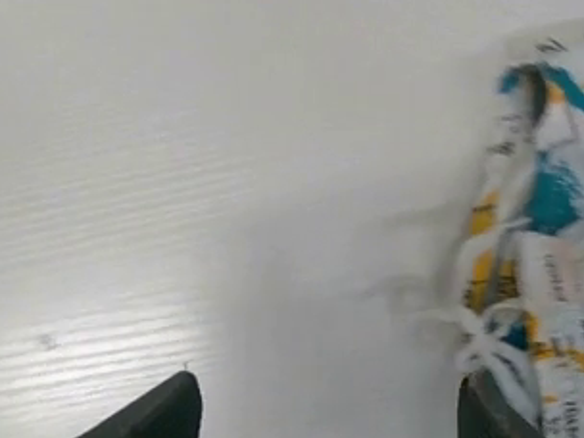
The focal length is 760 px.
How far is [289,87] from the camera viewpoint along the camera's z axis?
35.9 cm

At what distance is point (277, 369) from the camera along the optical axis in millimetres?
344

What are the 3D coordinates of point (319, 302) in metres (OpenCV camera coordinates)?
(0.013, 0.039, 0.348)

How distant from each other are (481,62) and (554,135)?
0.184ft

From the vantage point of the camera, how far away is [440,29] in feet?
1.192

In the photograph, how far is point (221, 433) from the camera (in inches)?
13.41

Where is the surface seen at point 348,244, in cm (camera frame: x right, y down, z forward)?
(2.7, 1.2, 35.1)

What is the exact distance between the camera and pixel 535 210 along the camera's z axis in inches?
13.33

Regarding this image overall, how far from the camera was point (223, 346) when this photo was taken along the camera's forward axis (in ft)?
1.132

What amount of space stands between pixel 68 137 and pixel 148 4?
71mm

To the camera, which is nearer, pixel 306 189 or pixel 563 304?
pixel 563 304

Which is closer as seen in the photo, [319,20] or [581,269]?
[581,269]

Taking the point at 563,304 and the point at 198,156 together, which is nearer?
the point at 563,304

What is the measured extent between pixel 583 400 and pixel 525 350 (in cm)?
3.3

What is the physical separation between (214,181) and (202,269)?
0.041 metres

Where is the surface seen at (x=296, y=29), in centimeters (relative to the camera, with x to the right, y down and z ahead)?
(0.3, -8.7, 36.2)

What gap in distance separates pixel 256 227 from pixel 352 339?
0.222 feet

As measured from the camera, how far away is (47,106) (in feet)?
1.164

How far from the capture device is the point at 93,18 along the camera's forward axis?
35.9cm

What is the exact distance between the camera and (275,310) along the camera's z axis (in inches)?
13.68

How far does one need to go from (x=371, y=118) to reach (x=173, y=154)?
9.3 centimetres
